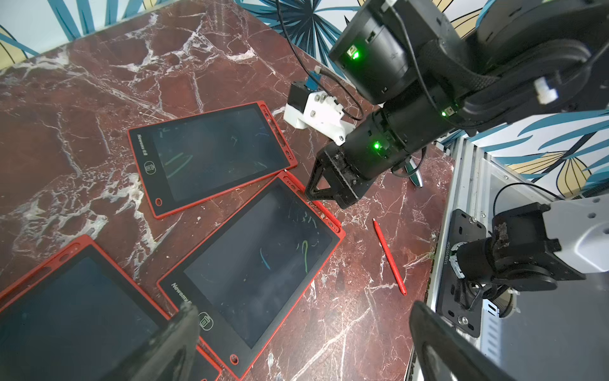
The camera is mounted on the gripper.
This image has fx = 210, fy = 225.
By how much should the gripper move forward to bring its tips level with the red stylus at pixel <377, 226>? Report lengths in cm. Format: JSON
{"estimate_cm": 23.7}
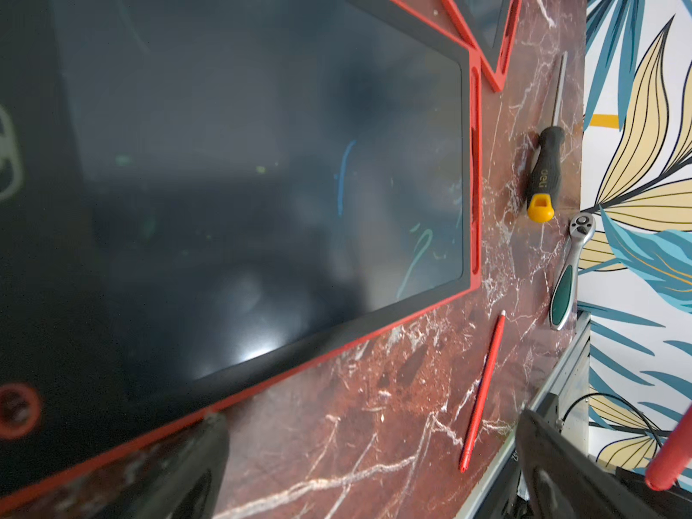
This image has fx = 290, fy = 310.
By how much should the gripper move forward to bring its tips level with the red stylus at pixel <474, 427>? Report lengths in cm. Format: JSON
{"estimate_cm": 7.8}
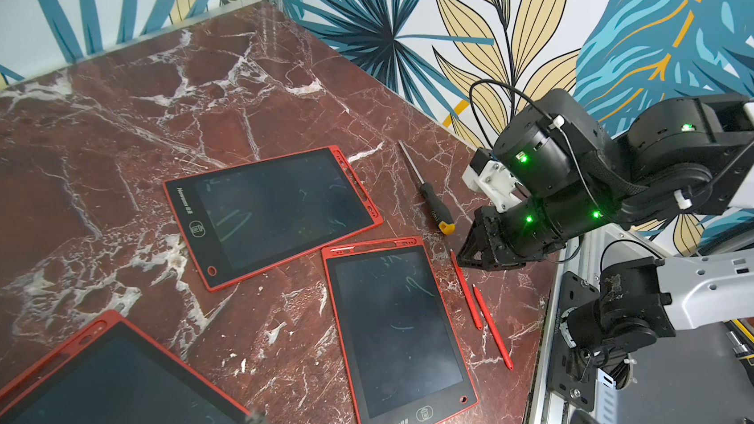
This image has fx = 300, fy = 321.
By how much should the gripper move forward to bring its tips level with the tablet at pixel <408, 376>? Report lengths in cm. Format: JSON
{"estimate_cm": 18.8}
